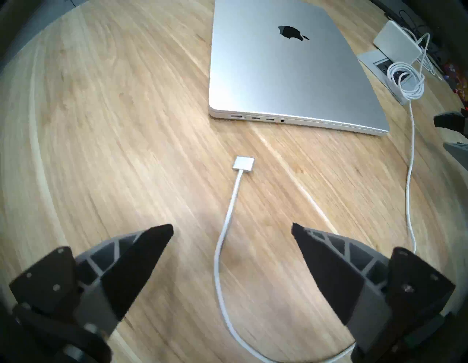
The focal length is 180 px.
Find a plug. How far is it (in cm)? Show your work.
Position in the image: (244, 163)
Edge pixels: (234, 161), (253, 165)
Apparent size = √((253 − 234)² + (165 − 161)²) = 19 px
Real size ≈ 1.7 cm
Distance from the camera = focal length × real size / apparent size = 180 × 1.7 / 19 = 16.1 cm
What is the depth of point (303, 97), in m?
0.181
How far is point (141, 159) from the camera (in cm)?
15.1
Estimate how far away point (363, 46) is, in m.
0.287
